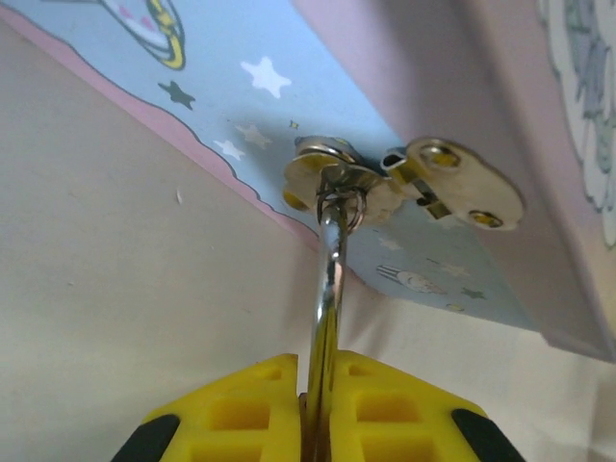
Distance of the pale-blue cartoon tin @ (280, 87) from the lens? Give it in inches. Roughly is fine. 2 inches.
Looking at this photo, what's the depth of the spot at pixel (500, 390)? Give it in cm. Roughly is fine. 24 centimetres.
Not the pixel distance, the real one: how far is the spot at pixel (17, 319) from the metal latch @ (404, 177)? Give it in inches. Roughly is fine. 3 inches.
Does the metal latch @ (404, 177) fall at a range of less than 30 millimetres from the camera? Nope.
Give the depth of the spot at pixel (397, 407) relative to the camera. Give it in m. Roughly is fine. 0.07 metres.
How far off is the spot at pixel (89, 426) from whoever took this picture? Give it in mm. 81 millimetres.
